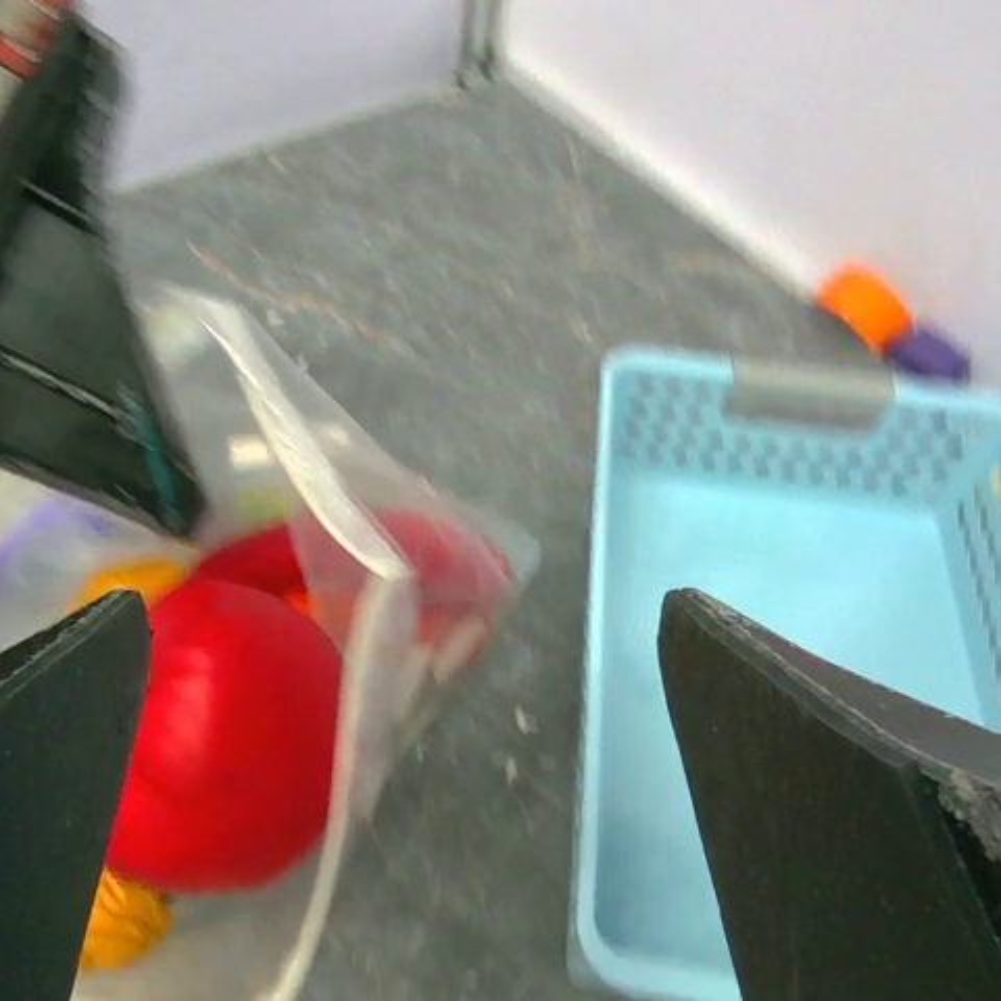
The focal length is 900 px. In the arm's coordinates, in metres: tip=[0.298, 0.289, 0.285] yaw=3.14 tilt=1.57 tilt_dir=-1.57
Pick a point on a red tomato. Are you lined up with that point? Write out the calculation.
Red tomato: at (230, 766)
Where the gripper would land if lowered straight down: (380, 971)
Offset right in the picture ≈ -0.038 m
Offset up in the picture ≈ 0.003 m
Picture right, in the arm's axes = (cos(yaw), sin(yaw)) = (cos(3.14), sin(3.14)) = (-1.000, 0.002)
Picture up, in the arm's axes = (-sin(yaw), cos(yaw)) = (-0.002, -1.000)
Move = offset right × picture right + offset up × picture up = -0.038 × (-1.000, 0.002) + 0.003 × (-0.002, -1.000) = (0.038, -0.003) m
New position = tip + move = (0.298, 0.289) + (0.038, -0.003) = (0.336, 0.286) m
Distance to move = √(0.038² + (-0.003)²) = 0.038 m
Lined up (within 0.02 m)? 0.038 ≥ 0.02, so no
